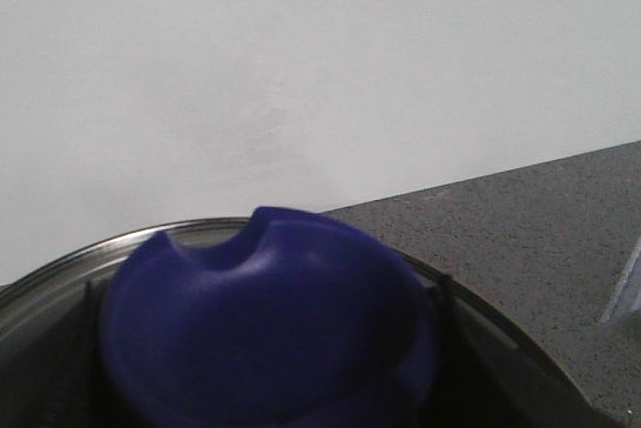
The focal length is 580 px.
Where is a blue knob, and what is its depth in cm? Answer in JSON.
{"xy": [278, 345], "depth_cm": 11.0}
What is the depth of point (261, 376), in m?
0.11
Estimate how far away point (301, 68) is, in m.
0.39
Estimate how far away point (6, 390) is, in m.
0.07
